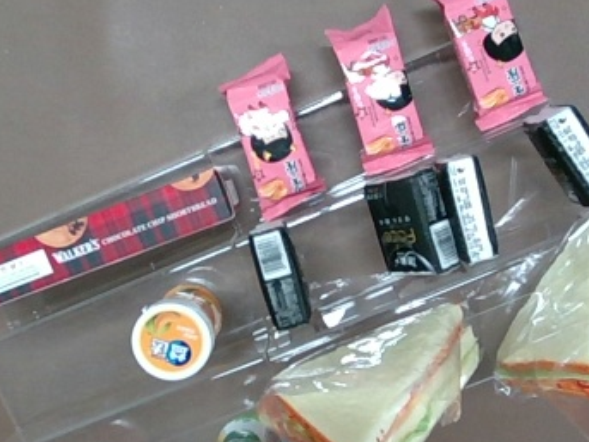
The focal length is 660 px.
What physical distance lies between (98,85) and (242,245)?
0.641ft

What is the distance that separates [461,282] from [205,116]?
278mm

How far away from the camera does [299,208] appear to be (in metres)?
0.548

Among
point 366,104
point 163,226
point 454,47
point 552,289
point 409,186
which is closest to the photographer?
point 552,289

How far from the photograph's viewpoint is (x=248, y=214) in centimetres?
59.0

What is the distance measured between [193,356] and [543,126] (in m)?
0.288

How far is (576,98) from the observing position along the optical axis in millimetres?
597

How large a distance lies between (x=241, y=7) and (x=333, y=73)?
0.100 m

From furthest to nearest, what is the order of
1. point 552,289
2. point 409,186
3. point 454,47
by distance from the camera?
point 454,47 → point 409,186 → point 552,289

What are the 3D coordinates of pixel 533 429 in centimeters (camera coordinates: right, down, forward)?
(22.6, 19.7, 61.5)

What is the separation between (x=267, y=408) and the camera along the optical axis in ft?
1.456

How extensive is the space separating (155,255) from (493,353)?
0.295 m

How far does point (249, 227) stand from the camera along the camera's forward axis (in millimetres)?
590

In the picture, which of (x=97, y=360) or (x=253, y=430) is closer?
(x=253, y=430)

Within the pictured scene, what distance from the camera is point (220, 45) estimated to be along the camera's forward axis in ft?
1.966

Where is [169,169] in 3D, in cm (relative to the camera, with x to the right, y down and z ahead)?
(-11.3, -4.6, 60.1)

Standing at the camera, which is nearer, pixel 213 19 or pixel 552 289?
pixel 552 289

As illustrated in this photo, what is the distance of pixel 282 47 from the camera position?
23.56 inches

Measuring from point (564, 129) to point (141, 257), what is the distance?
355mm

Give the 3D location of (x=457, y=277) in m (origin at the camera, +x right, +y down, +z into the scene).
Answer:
(0.114, 0.040, 0.465)

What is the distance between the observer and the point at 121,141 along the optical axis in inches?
23.82

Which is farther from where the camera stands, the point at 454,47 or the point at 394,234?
the point at 454,47

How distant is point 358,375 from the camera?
398mm
